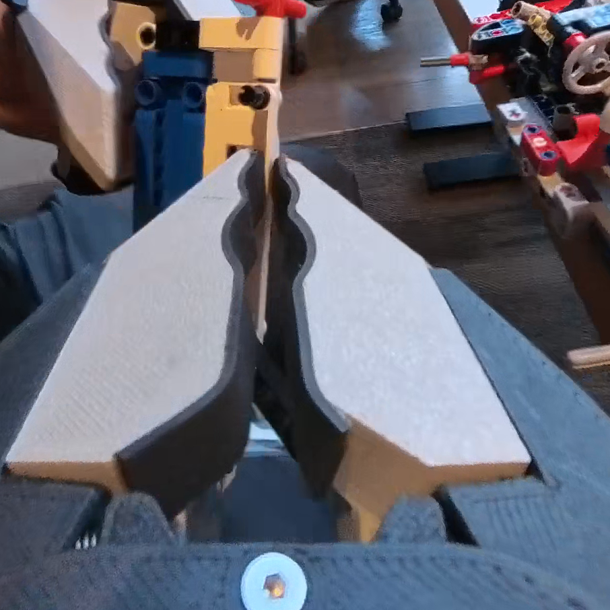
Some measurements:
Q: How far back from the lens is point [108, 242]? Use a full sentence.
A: The depth of point [108, 242] is 39.0 cm.
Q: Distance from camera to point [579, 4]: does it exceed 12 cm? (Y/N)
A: Y
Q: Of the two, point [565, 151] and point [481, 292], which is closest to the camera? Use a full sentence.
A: In this photo, of point [565, 151] and point [481, 292], the one closer to the camera is point [565, 151].
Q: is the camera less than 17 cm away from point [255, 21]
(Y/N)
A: Y
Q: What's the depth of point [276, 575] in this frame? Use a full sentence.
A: The distance between the lens and point [276, 575] is 5.7 cm.
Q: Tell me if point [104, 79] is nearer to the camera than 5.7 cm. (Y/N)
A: N
